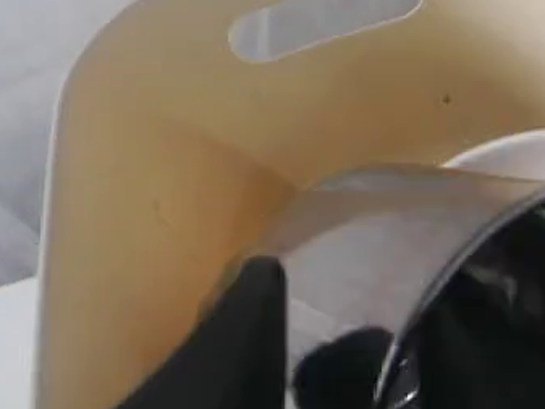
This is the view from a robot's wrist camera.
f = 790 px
[request] Work out how far left or right the circle bin at pixel (183,143) is from the claw.
[reply] Left 6 cm
[request] How much further along its pointing direction must the tool tip go to reach the level of the circle bin at pixel (183,143)?
[reply] 19 cm
